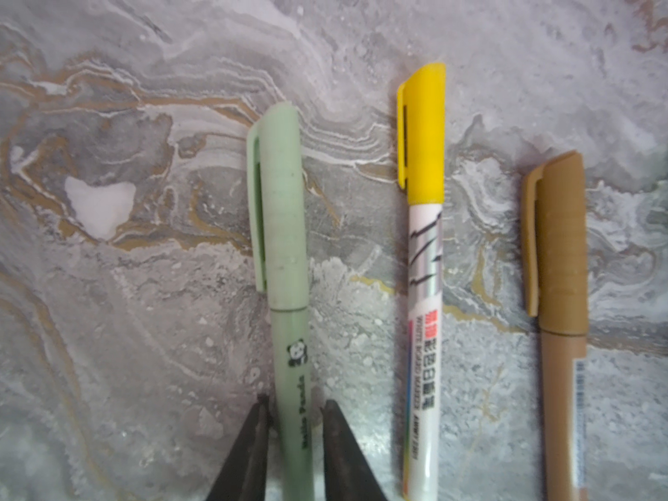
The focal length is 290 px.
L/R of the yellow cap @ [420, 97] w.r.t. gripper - Right
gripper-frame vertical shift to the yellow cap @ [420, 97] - 88 mm up
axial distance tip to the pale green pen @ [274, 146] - 27 mm
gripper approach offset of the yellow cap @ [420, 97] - 42 mm
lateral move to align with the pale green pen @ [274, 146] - 5 mm left
